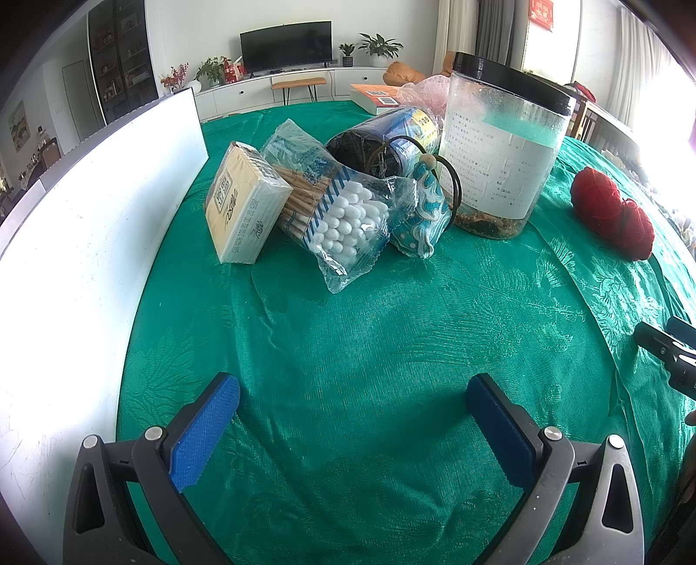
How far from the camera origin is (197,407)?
7.8cm

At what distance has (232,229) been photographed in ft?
0.44

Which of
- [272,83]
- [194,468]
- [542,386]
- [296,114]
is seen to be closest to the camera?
[194,468]

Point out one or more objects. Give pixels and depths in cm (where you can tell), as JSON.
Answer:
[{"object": "cotton swab bag", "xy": [343, 221], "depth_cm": 12.5}, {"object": "black lid", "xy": [513, 83]}, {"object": "white box wall", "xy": [87, 217]}, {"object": "tissue pack", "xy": [243, 208], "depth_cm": 12.9}, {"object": "blue patterned cloth pouch", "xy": [419, 217], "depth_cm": 13.8}]

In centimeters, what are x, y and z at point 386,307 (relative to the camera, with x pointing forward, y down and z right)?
(13.7, 0.6, 1.8)

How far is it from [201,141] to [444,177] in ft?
0.86

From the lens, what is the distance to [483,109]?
0.11m

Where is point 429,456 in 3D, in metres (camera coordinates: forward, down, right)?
(0.094, 0.067, 0.032)

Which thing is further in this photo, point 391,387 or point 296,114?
point 296,114

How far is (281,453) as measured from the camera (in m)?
0.10

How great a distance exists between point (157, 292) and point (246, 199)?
89 mm

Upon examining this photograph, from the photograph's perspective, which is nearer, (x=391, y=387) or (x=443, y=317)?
(x=391, y=387)

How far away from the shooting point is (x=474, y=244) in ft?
0.55

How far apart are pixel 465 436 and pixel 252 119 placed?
48.5 centimetres

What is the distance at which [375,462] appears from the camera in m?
0.09

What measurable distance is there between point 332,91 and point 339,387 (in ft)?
9.03

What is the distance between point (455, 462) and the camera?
9.2 centimetres

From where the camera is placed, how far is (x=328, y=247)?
0.419 ft
